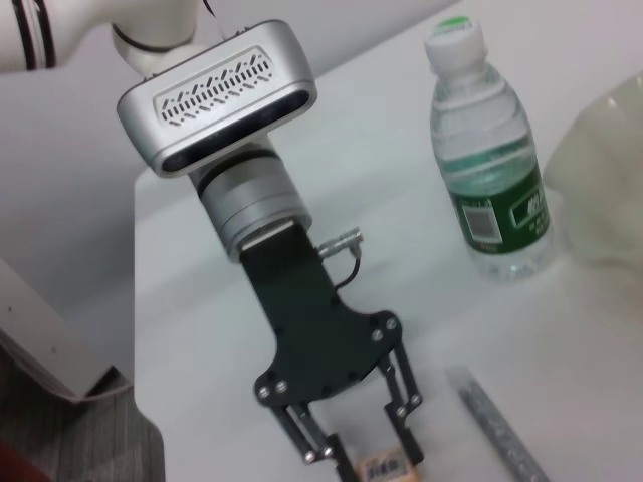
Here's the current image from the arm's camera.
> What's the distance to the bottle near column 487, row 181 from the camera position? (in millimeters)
Roughly 373 mm from the viewpoint.
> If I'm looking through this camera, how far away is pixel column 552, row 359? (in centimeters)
37.1 cm from the camera.
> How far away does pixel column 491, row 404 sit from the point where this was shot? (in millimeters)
It's about 355 mm away.
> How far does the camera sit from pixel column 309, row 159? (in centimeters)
It's 65.6 cm away.
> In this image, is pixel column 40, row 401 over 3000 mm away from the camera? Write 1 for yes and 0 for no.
0
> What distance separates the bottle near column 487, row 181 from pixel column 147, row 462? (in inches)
They're about 50.7 in apart.
